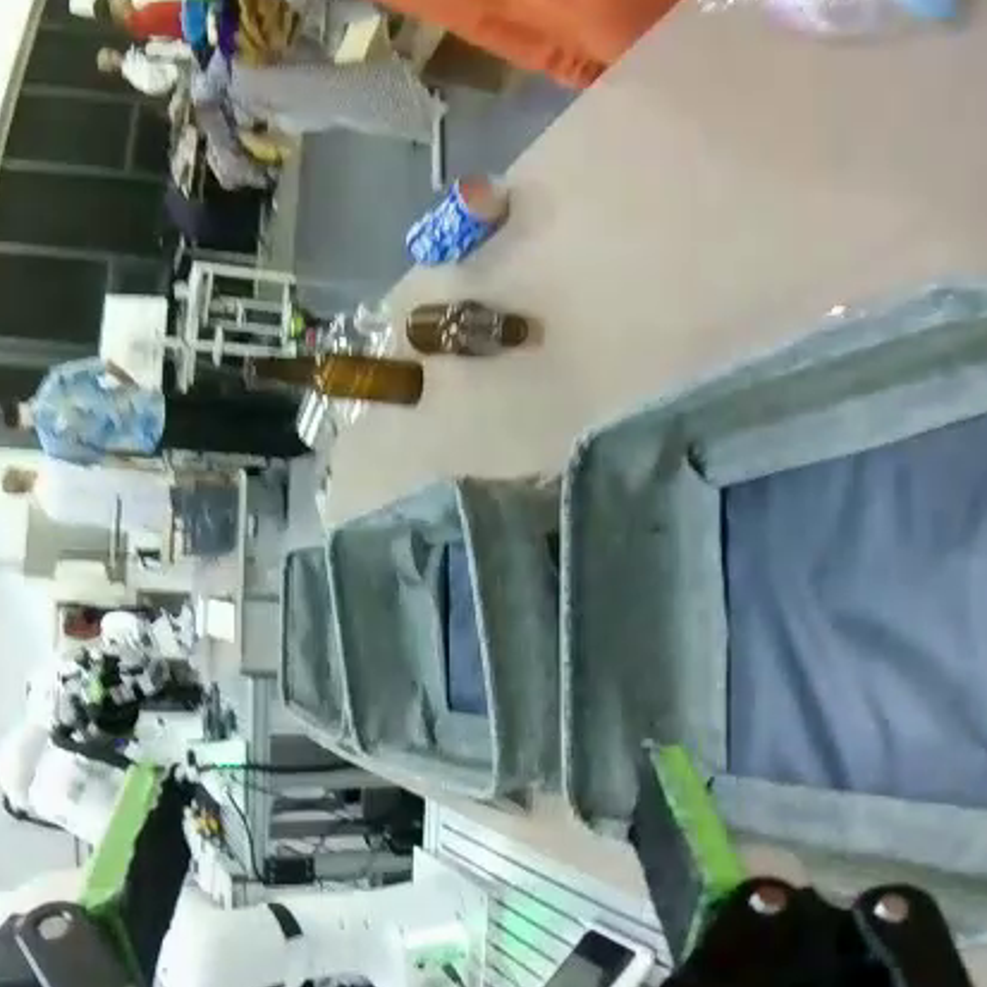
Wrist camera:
From the image, the width of the crushed blue white-printed can located at (x=469, y=211) is estimated at 5.4 cm.
